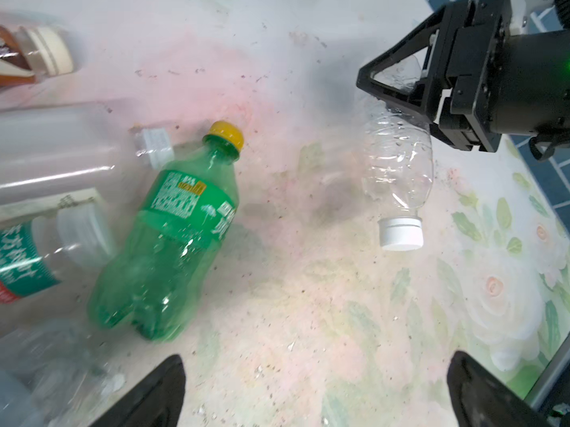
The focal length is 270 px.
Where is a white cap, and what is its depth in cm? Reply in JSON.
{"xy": [400, 232], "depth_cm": 19.8}
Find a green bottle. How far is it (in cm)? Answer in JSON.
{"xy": [173, 238], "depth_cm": 17.6}
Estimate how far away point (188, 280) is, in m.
0.179
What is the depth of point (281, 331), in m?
0.237
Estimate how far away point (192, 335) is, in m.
0.212
